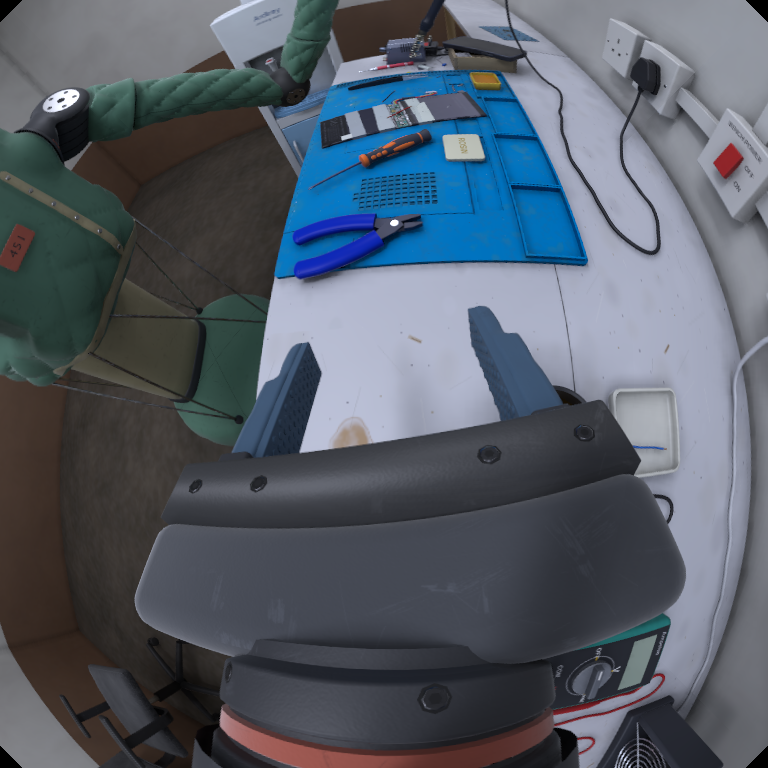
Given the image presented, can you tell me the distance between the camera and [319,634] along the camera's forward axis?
3.7cm

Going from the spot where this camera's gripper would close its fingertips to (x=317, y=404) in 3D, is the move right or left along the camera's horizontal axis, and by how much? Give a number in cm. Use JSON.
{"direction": "left", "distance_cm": 5.7}

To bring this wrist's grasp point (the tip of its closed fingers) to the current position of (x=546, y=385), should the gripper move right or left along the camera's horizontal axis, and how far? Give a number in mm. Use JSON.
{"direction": "right", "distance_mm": 45}

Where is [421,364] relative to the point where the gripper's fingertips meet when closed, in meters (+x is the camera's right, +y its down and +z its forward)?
(0.026, 0.005, 0.094)

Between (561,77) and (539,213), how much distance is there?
42.0 centimetres

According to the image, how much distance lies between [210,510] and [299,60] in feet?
2.783

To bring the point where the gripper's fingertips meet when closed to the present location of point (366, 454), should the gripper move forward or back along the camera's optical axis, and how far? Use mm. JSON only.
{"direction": "back", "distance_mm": 85}

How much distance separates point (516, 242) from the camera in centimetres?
24.9

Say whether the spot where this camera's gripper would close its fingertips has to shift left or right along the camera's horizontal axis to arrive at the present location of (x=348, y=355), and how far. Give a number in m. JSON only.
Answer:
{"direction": "left", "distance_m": 0.032}

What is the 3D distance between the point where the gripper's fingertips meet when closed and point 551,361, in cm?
14.8

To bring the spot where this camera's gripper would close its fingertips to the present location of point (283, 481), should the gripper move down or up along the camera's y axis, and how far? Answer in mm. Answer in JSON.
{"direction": "down", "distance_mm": 42}

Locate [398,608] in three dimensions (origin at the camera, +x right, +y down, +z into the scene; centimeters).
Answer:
(0.2, 3.3, 3.9)

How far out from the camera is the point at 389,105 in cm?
33.0

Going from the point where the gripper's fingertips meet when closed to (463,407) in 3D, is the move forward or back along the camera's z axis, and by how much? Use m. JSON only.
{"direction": "forward", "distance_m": 0.080}

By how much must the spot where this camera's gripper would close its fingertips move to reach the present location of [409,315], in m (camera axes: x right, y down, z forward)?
(0.018, -0.036, 0.105)

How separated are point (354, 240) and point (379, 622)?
29.8cm

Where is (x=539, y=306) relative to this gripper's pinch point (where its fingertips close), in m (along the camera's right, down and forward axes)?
(0.126, -0.044, 0.085)

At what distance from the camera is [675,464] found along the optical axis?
0.578ft

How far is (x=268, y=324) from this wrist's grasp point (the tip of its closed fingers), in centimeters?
17.5

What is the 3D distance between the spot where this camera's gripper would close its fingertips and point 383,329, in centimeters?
10.9
